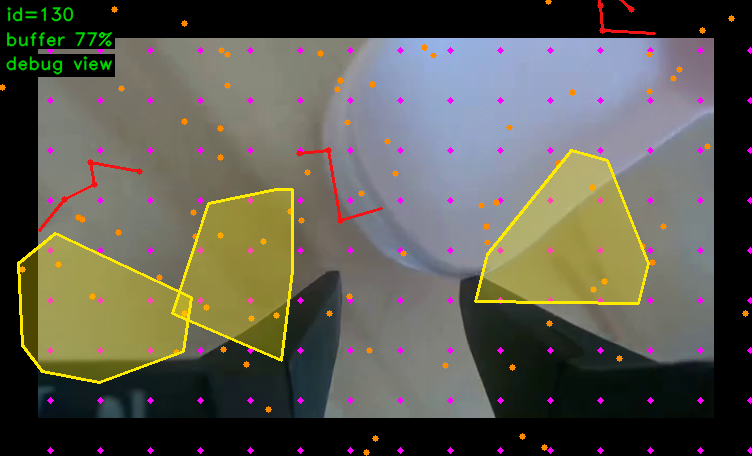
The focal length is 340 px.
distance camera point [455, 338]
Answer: Around 0.142 m.
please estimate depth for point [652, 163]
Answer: Around 0.162 m.
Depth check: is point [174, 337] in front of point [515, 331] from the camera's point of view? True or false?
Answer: False.
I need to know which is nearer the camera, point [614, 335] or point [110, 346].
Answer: Point [110, 346].
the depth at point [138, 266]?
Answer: Around 0.109 m.
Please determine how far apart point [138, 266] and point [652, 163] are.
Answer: Around 0.219 m.
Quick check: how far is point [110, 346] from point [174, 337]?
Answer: Around 0.019 m.
